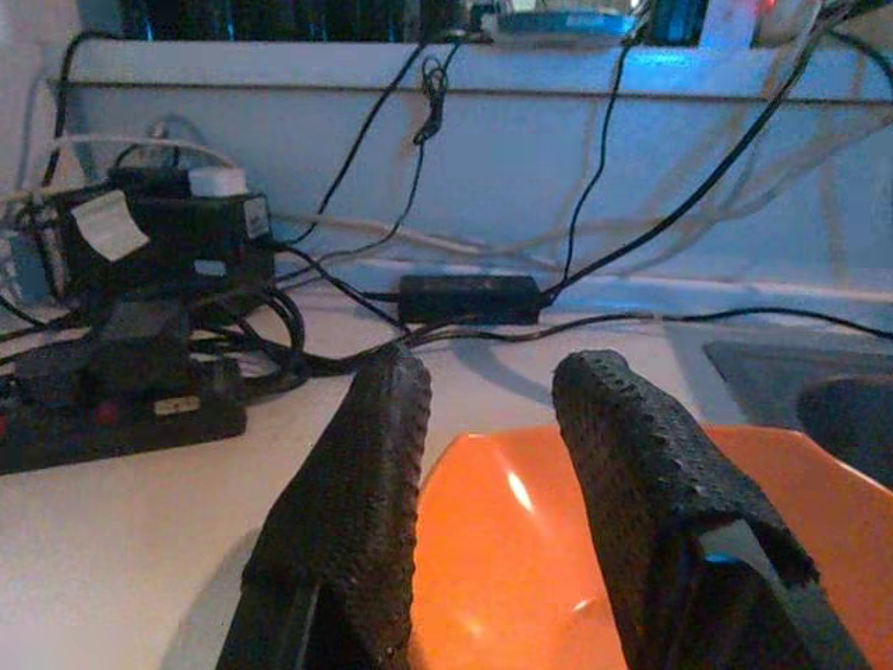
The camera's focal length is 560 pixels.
Tip to tip, the adapter box measures about 14 centimetres.
The black power strip and the power gear sit about 19 centimetres from each other.
Measured from the camera, the farther of the adapter box and the black power strip is the adapter box.
